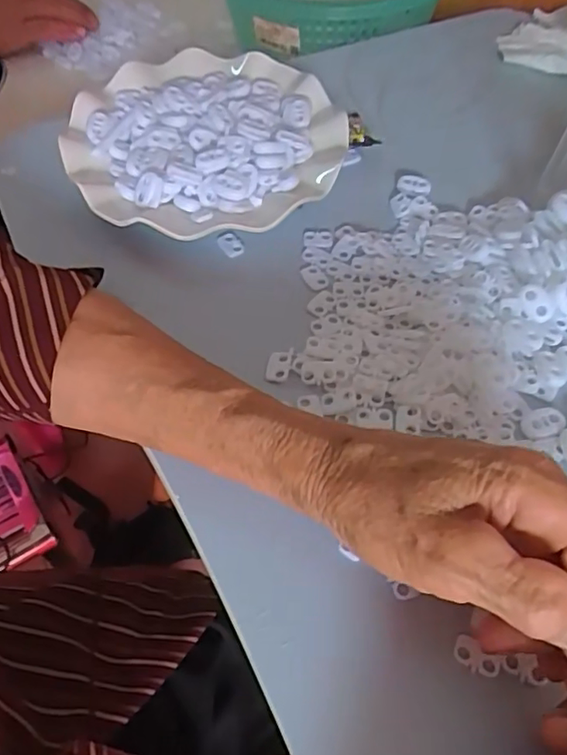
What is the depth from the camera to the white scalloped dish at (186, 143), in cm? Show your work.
Edge pixels: (59, 143), (348, 143)
True span across the line of sight ~ 18.9 cm
Span in the image = 348 - 59 = 289 px
Focal length ~ 590 px
Distance = focal length * true span / span in the image = 590 * 18.9 / 289 = 38.6 cm
